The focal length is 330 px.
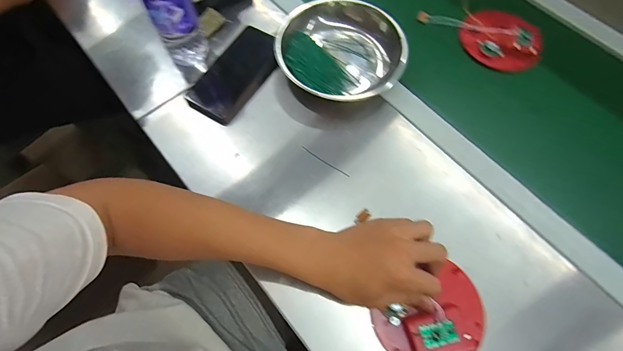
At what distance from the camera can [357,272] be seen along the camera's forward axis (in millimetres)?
334

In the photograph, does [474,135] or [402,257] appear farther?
[474,135]

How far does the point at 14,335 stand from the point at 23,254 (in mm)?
51

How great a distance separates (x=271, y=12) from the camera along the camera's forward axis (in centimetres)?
56.4

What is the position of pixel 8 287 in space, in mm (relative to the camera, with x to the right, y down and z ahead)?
(-176, 65, 184)

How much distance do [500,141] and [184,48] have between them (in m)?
0.696

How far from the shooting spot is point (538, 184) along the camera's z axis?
2.377ft

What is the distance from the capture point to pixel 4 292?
0.180 m

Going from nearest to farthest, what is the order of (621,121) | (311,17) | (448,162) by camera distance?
(448,162) → (311,17) → (621,121)

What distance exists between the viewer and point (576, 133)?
662 mm

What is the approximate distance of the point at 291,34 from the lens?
49.8 centimetres

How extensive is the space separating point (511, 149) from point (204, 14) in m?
0.693

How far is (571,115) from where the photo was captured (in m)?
0.663

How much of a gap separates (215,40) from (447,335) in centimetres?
51.3

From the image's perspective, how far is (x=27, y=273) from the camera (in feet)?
0.650

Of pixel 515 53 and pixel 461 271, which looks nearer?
pixel 461 271

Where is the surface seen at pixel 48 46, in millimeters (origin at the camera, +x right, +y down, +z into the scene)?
(-517, -254, 614)

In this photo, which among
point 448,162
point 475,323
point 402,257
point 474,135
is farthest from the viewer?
point 474,135

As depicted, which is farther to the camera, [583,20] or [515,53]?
[583,20]

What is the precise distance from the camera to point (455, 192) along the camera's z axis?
0.440 meters

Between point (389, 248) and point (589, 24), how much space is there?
24.52 inches

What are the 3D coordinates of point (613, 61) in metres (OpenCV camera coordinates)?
(0.531, -0.201, 0.602)

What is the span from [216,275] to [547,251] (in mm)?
438
